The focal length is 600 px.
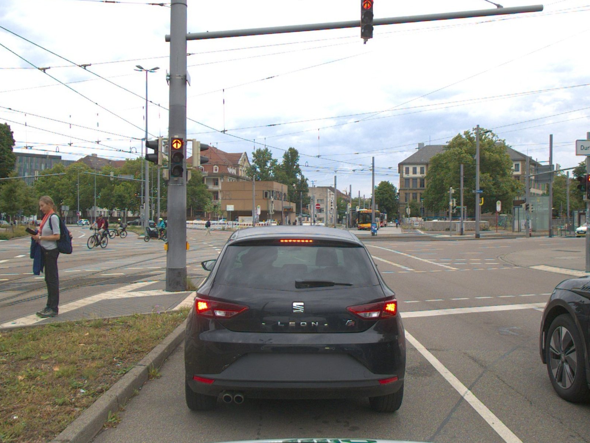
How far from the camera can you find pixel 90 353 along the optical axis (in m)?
6.28

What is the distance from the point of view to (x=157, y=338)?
7139 millimetres

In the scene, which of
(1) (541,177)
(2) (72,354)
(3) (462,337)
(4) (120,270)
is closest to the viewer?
(2) (72,354)

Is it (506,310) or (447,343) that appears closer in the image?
(447,343)

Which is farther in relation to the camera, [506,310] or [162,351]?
[506,310]

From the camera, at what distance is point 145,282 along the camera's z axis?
597 inches

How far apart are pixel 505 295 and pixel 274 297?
33.5 ft

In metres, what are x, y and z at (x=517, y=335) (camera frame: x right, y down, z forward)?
(3.12, 1.53, 8.37)

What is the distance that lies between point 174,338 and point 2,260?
21.0 metres

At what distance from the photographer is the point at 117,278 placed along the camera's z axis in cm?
1691

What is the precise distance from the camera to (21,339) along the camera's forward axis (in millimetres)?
7180

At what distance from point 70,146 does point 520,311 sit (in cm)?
2788

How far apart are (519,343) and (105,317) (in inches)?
220

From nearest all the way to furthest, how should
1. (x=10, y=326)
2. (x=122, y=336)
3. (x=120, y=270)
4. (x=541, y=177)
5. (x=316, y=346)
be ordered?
(x=316, y=346) < (x=122, y=336) < (x=10, y=326) < (x=120, y=270) < (x=541, y=177)

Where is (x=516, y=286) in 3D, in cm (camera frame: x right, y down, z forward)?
(573, 160, 1537)

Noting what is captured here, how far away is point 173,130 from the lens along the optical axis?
12.8m

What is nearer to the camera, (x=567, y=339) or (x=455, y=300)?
(x=567, y=339)

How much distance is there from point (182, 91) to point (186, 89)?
94 mm

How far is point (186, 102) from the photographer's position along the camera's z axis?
13.0 metres

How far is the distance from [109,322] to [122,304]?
8.99 feet

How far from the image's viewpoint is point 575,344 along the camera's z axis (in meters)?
5.16

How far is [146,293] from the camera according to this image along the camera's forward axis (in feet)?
41.4

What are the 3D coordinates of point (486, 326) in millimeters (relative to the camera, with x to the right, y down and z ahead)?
(2924, 1527, 9108)
